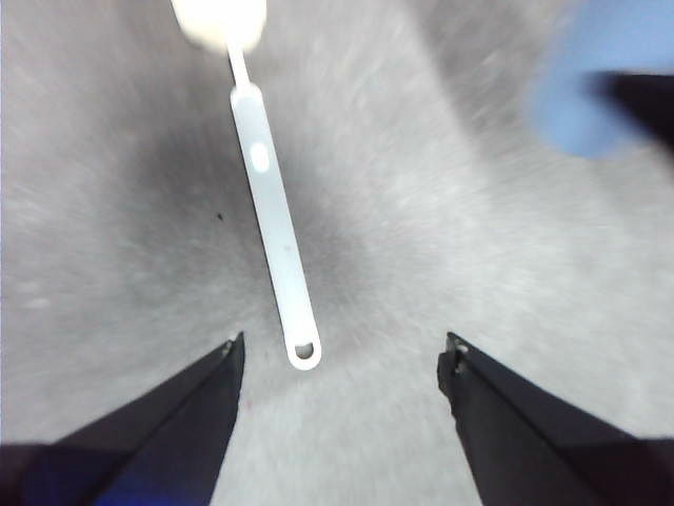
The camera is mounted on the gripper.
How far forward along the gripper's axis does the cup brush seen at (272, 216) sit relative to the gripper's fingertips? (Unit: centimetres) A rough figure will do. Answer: 17 centimeters
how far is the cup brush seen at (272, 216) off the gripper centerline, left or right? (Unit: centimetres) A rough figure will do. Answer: left 4 centimeters
